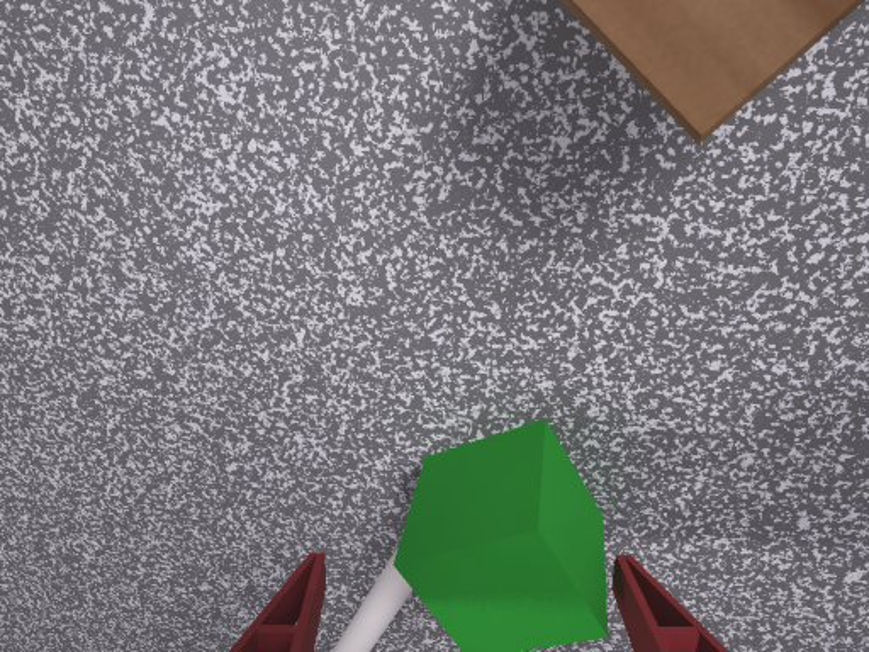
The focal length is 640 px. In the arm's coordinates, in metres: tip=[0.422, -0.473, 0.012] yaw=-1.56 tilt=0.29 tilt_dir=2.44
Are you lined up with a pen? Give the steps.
Pen: at (375, 612)
Spot straight below the gripper: (482, 498)
Offset right in the picture ≈ -0.024 m
Offset up in the picture ≈ -0.038 m
Picture right, in the arm's axes = (cos(yaw), sin(yaw)) = (cos(-1.56), sin(-1.56)) = (0.011, -1.000)
Picture up, in the arm's axes = (-sin(yaw), cos(yaw)) = (1.000, 0.011)
Move = offset right × picture right + offset up × picture up = -0.024 × (0.011, -1.000) + (-0.038) × (1.000, 0.011) = (-0.038, 0.024) m
New position = tip + move = (0.422, -0.473) + (-0.038, 0.024) = (0.384, -0.449) m
Distance to move = √((-0.038)² + 0.024²) = 0.045 m
Lined up (within 0.02 m)? 0.045 ≥ 0.02, so no
